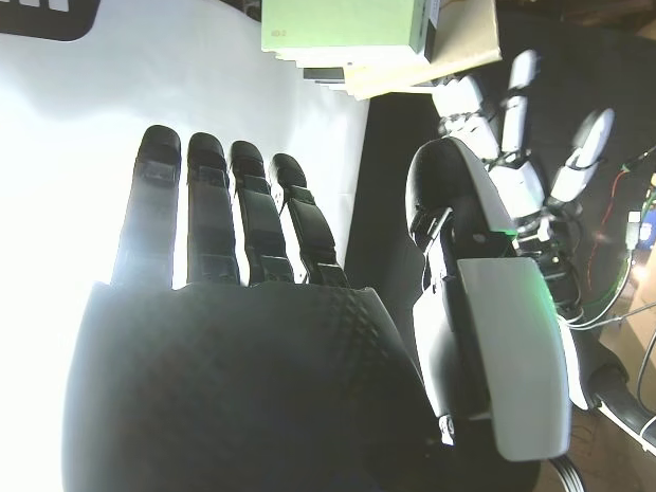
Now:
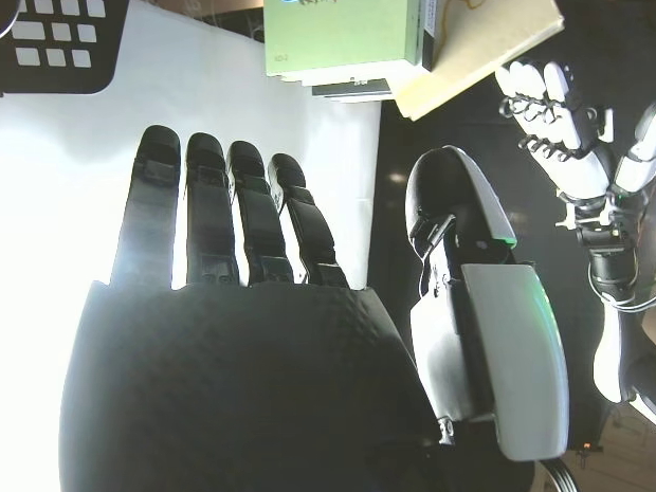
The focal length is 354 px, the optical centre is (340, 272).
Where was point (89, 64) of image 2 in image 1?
[66, 8]
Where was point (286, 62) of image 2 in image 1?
[283, 38]
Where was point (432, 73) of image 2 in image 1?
[430, 64]
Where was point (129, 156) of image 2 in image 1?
[103, 121]
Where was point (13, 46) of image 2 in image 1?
out of view
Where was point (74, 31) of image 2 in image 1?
out of view
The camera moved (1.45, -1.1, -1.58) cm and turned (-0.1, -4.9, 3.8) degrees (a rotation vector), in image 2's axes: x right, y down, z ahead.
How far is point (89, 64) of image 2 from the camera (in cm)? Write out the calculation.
Match in image 1: (66, 8)
Lens distortion: too large to triangulate
Depth ≈ 30.4 cm
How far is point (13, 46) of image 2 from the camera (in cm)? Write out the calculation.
Match in image 1: out of view, so can't triangulate
Depth ≈ 28.1 cm
